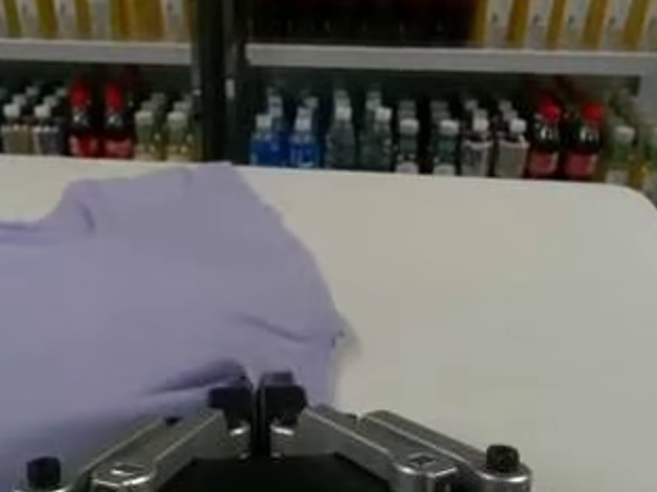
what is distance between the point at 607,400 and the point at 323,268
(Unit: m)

0.205 m

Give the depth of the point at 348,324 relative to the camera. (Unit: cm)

44.3 cm

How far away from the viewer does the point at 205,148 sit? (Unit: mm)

1390 mm

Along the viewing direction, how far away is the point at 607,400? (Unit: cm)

39.5 cm

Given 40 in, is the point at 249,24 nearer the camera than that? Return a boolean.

false

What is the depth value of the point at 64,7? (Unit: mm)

1365 mm

